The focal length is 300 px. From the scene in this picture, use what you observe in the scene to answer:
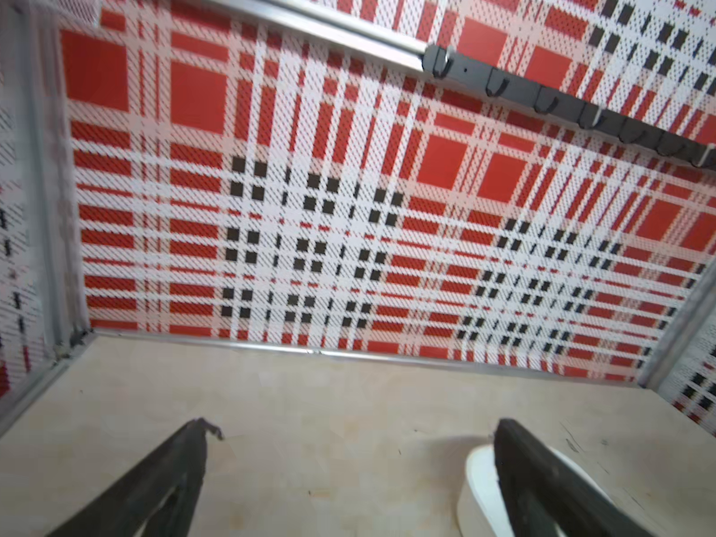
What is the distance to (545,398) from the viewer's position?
575 mm

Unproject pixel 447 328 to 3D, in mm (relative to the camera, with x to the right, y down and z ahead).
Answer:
(180, 112, 615)

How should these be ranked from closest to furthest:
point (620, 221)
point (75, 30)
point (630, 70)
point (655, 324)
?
point (75, 30) → point (630, 70) → point (620, 221) → point (655, 324)

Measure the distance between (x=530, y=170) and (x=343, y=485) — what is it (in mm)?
512

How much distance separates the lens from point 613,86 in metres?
0.471

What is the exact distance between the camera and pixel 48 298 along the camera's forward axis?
39.5cm

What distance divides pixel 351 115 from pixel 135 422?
442 mm

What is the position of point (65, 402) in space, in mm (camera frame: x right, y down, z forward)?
(-329, 141, 330)

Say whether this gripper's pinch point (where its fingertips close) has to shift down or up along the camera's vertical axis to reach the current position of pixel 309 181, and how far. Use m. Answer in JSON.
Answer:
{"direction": "up", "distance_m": 0.170}

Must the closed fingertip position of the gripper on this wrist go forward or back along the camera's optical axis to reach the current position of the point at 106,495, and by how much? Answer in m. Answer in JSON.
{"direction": "back", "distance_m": 0.031}

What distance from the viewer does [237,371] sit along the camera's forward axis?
43.5cm

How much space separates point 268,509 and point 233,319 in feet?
0.936

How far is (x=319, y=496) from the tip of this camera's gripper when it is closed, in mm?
280

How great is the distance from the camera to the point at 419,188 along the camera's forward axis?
48.3 cm

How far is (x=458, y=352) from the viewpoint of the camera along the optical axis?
25.46 inches

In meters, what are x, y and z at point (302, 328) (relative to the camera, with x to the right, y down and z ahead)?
(-0.100, 0.101, 0.546)

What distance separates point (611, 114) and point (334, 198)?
1.369 ft

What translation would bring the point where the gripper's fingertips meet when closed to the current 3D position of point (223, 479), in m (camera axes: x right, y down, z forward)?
(-0.134, 0.151, 0.209)

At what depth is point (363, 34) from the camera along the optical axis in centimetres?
36.3

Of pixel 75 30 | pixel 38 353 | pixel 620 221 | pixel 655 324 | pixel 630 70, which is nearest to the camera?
pixel 75 30

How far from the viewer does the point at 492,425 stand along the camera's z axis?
18.62 inches

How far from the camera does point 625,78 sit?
1.542 feet

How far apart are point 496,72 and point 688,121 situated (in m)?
0.393

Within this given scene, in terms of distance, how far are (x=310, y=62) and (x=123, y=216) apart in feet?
1.054

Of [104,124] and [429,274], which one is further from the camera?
[429,274]

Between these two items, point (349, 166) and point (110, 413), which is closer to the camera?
point (110, 413)

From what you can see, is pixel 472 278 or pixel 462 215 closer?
pixel 462 215
